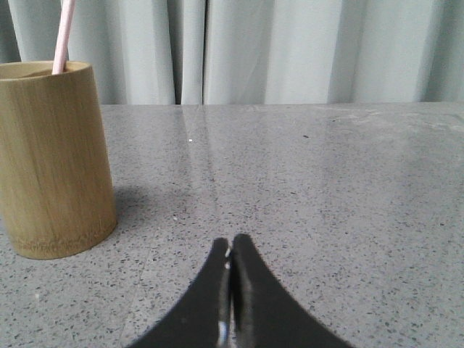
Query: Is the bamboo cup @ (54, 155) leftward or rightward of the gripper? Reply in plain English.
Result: To center on the bamboo cup @ (54, 155), the arm must translate left.
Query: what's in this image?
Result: A bamboo-coloured cup with a pale pink stick in it stands on the left of a speckled grey surface, with a dark gripper at the bottom and a pale curtain-like backdrop behind.
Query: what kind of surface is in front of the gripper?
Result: It's a flat, light grey speckled surface.
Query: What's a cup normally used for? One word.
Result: Drinking
